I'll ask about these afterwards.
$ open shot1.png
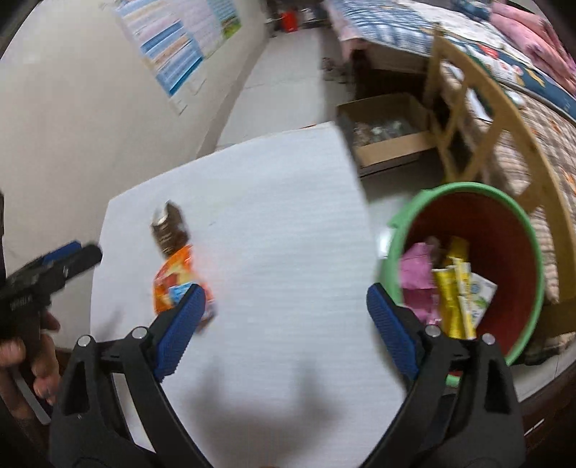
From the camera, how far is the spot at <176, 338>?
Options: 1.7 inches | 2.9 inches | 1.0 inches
2.9 inches
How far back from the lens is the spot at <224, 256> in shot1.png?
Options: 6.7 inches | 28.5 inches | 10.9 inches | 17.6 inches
10.9 inches
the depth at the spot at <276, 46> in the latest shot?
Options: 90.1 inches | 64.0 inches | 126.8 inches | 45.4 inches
64.0 inches
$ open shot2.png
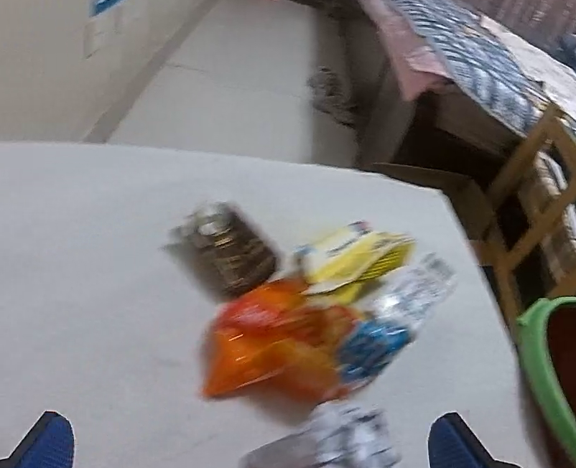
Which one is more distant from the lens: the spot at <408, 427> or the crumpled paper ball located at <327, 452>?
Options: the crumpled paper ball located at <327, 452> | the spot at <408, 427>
the spot at <408, 427>
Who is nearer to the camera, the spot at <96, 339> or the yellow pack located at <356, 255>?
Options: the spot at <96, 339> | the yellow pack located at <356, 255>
the spot at <96, 339>
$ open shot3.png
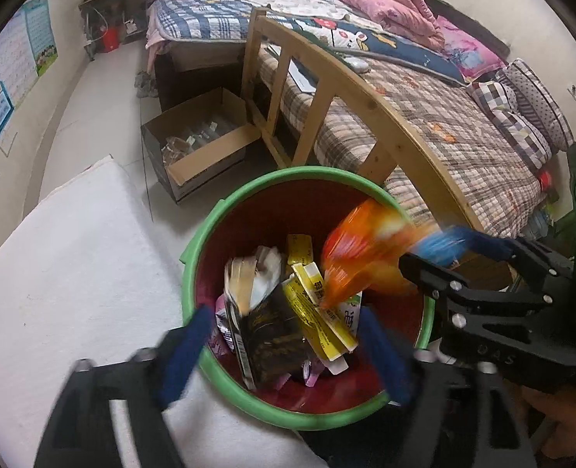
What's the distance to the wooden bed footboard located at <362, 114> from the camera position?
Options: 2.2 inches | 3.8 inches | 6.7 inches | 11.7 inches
11.7 inches
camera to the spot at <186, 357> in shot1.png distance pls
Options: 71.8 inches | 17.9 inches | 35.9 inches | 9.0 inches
9.0 inches
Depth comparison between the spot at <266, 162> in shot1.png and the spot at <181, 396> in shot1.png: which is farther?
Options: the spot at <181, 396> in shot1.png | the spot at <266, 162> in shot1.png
the spot at <266, 162> in shot1.png
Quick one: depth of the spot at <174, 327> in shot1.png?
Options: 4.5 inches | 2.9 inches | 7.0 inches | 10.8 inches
2.9 inches
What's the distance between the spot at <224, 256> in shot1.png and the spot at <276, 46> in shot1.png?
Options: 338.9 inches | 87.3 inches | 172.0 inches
87.3 inches
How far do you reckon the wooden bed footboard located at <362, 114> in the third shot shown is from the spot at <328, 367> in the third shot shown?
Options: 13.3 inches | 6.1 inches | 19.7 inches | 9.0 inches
13.3 inches
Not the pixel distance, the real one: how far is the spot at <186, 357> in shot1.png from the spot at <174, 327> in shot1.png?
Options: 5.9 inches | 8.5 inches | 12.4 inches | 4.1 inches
8.5 inches
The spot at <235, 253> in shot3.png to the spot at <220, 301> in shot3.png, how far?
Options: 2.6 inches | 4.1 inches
2.6 inches
